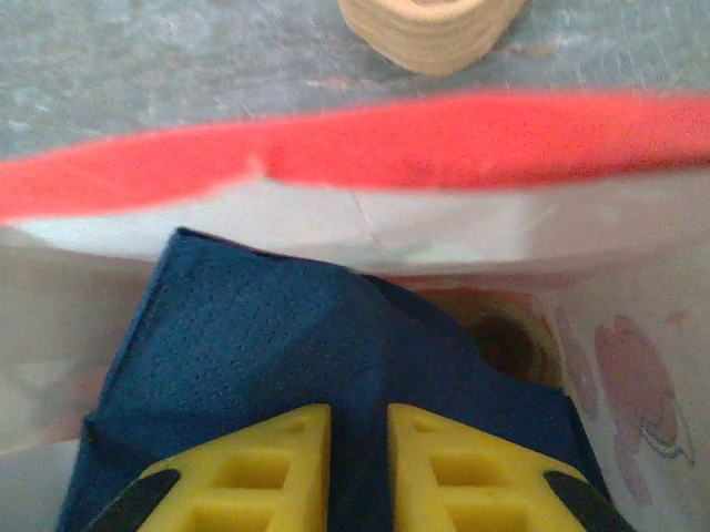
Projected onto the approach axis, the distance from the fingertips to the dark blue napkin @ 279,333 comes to 0.6 cm.
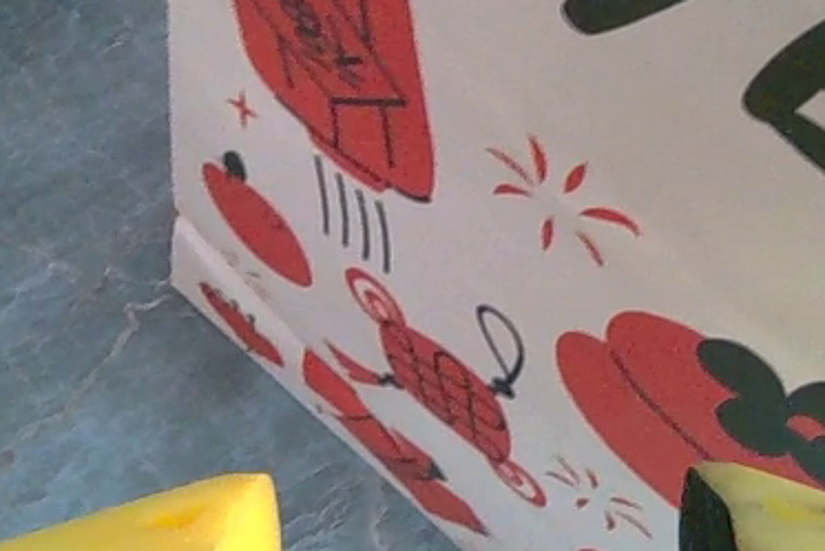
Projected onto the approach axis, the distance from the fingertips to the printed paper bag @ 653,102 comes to 2.5 cm.
